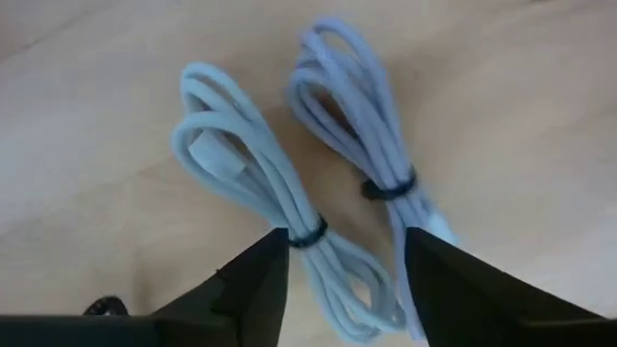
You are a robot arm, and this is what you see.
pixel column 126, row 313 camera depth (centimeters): 14.1
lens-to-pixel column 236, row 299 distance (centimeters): 6.4
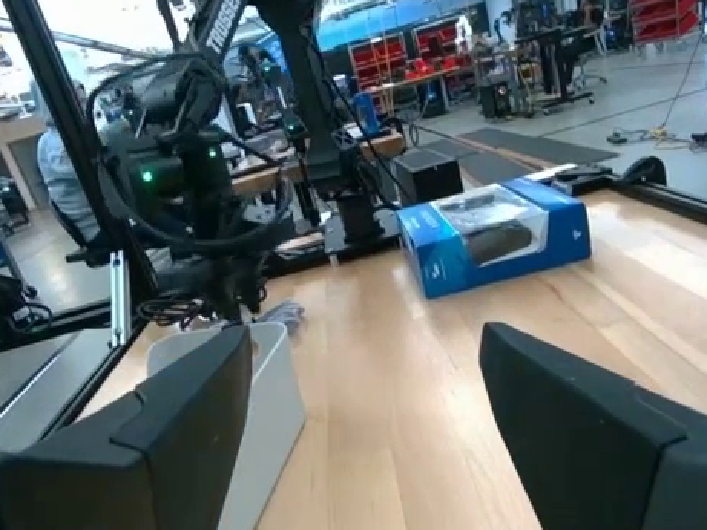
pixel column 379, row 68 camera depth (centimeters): 487.0
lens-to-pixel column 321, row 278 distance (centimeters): 71.4
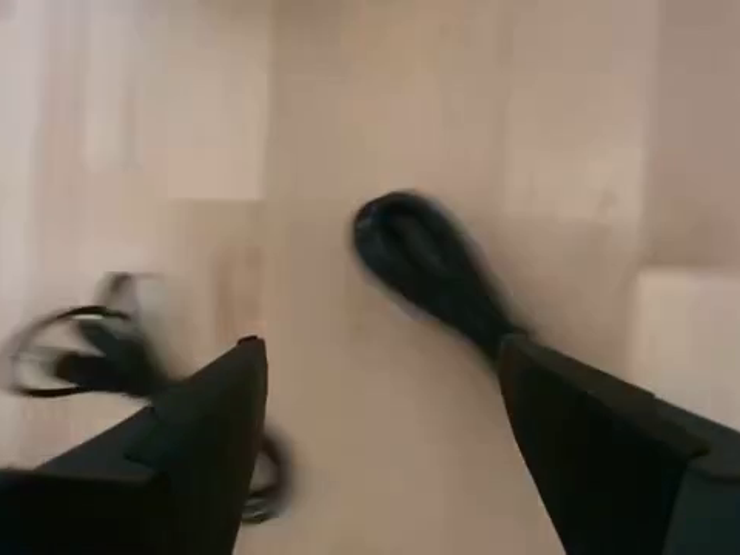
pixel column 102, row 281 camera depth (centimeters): 22.4
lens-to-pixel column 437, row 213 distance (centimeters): 18.2
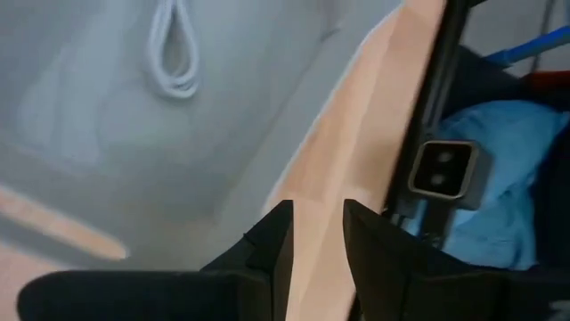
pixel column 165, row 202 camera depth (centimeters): 16.4
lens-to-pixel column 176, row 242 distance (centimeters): 16.8
